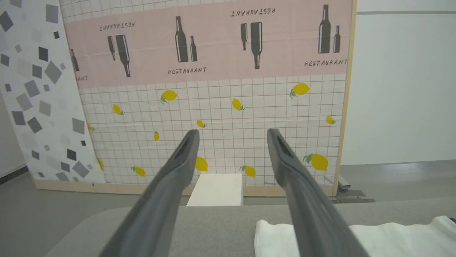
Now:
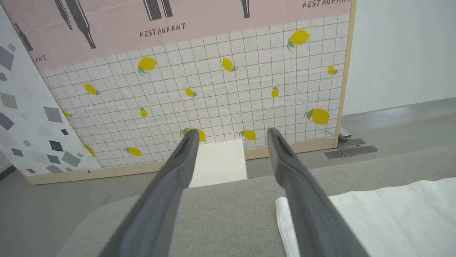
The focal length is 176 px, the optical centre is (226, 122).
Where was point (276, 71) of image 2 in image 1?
[279, 115]
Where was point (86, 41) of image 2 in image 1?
[124, 70]
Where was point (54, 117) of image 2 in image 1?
[78, 128]
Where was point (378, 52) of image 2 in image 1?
[377, 109]
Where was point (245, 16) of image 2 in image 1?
[256, 68]
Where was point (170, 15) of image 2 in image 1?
[195, 60]
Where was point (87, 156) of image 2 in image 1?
[96, 169]
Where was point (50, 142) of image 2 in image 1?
[67, 150]
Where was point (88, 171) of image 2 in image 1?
[92, 184]
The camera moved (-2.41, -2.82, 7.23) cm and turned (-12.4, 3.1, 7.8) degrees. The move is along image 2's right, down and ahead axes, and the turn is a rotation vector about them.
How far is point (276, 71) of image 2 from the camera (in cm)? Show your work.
In image 1: (279, 115)
Lens distortion: small
Corrected for the turn = (279, 115) rotated by (12.4, -3.1, -7.8) degrees = (266, 70)
Parallax in x = 266 − 276 = -10 px
Pixels from centre = 266 − 226 = 40 px
Depth = (focal length × move right − pixels from centre × move ahead) ÷ parallax = (176 × (-2.41) − 40 × 7.23) ÷ (-10) = (-424.16 − 289.2) ÷ (-10) = -713.36 ÷ (-10) = 71.3 cm
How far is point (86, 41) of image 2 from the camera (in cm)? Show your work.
In image 1: (124, 70)
Lens distortion: small
Corrected for the turn = (124, 70) rotated by (12.4, -3.1, -7.8) degrees = (91, 40)
Parallax in x = 91 − 86 = 5 px, too small to triangulate
Depth ≈ 65.9 cm
